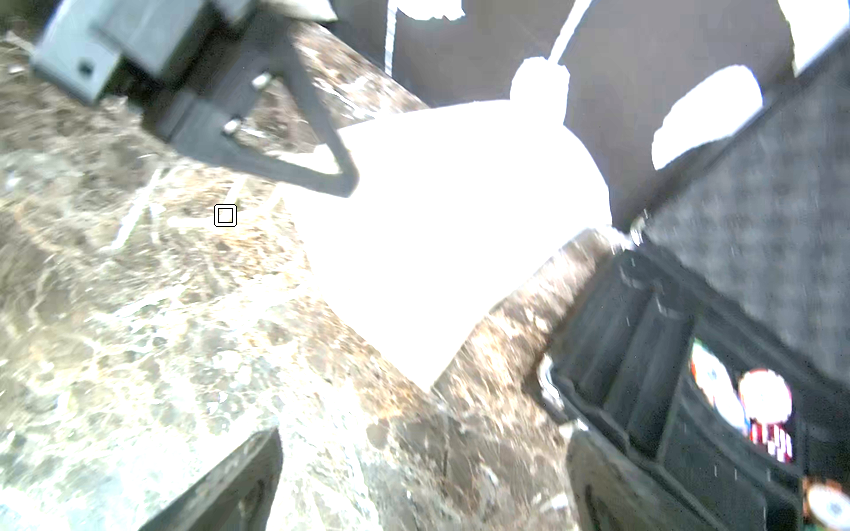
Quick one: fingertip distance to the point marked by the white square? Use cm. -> 25.7 centimeters
